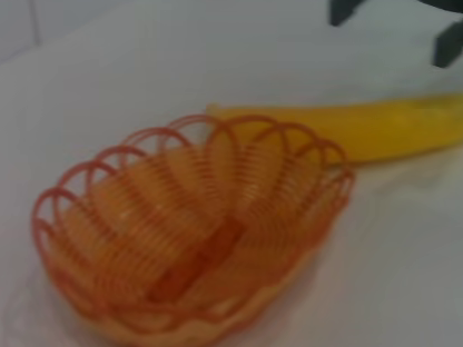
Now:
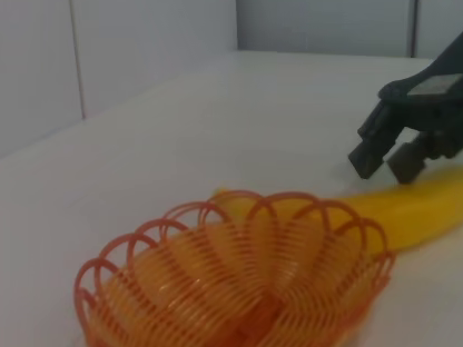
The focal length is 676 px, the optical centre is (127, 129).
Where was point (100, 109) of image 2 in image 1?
[53, 34]
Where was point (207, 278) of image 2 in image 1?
[168, 204]
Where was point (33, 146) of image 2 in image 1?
out of view
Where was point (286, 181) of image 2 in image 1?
[245, 104]
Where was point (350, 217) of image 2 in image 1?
[309, 139]
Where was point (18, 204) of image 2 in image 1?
out of view
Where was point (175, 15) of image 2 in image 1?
out of view
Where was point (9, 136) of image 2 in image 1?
out of view
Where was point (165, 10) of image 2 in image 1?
out of view
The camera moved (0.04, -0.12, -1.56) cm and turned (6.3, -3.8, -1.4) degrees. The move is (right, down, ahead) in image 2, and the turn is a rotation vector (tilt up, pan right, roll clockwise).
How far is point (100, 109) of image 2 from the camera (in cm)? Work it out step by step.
In image 1: (53, 34)
Lens distortion: small
With the camera's turn undone = (53, 34) rotated by (-6.3, 3.8, 1.4) degrees = (100, 108)
Shift in y = 108 - 109 = -1 px, too small to triangulate
Estimated depth ≈ 75.2 cm
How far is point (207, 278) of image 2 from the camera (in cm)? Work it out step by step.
In image 1: (168, 204)
Lens distortion: small
With the camera's turn undone = (168, 204) rotated by (-6.3, 3.8, 1.4) degrees = (212, 283)
Shift in x = 212 - 207 = 5 px, too small to triangulate
Estimated depth ≈ 36.0 cm
